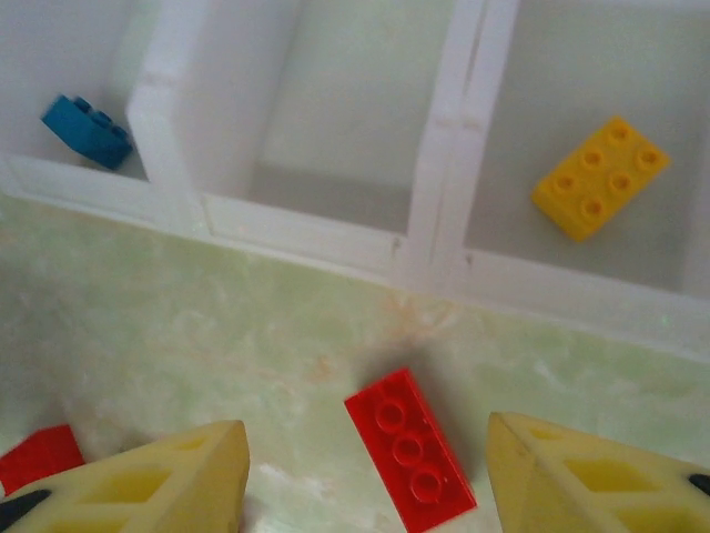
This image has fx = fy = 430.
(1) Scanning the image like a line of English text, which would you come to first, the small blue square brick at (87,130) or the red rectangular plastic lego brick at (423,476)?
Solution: The small blue square brick.
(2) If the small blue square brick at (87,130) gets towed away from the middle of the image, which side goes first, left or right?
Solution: Left.
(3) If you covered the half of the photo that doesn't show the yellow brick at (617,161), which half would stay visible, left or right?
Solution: Right.
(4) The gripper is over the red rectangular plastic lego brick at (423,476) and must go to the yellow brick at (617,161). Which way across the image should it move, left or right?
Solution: Right.
